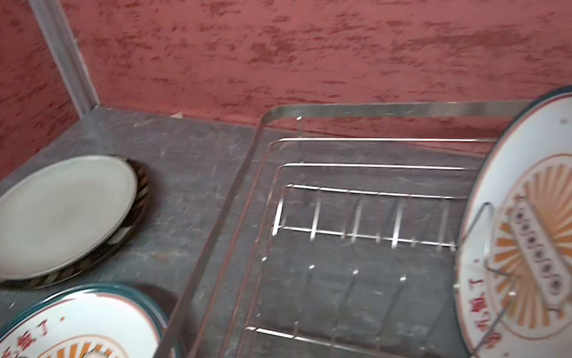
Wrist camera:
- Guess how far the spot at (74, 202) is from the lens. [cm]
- It's about 47.8 cm away.
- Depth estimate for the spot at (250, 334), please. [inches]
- Close to 13.7 in.
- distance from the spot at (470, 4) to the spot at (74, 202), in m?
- Best guess: 0.509 m.
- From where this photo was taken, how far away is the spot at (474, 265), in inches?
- The spot at (474, 265) sits about 13.5 in away.
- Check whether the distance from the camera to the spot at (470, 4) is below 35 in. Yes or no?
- Yes
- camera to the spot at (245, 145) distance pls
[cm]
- It's 56.4 cm away.
